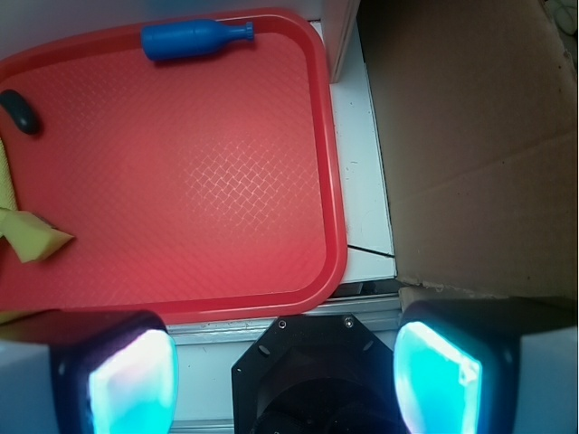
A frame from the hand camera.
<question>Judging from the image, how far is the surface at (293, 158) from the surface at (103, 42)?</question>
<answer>24.2 cm</answer>
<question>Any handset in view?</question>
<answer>No</answer>
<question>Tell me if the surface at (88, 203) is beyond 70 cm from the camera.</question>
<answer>No</answer>
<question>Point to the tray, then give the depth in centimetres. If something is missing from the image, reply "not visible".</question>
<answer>(227, 182), 30.6 cm</answer>
